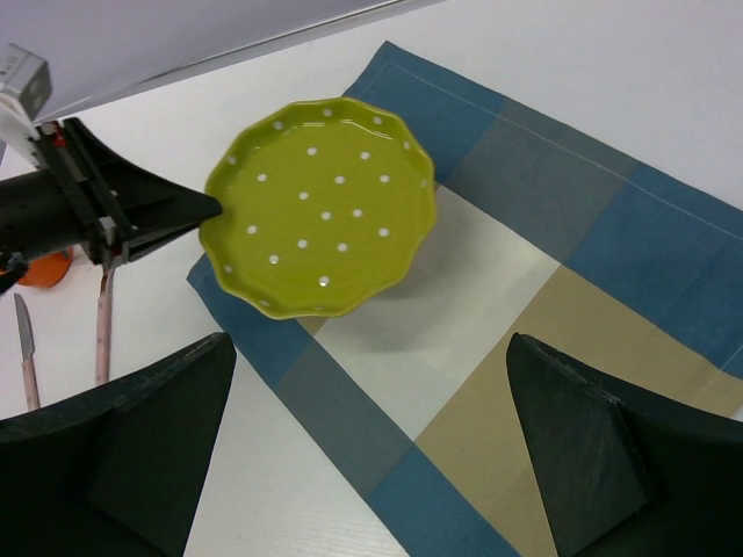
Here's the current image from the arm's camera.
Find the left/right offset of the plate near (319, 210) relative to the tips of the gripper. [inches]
Estimate: 1.6 inches left.
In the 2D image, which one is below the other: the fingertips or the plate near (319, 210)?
In the 2D image, the fingertips are below the plate near (319, 210).
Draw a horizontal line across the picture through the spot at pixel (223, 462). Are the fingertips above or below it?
The fingertips appear above the spot at pixel (223, 462) in the picture.
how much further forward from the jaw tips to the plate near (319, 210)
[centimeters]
Around 20.6 centimeters forward.
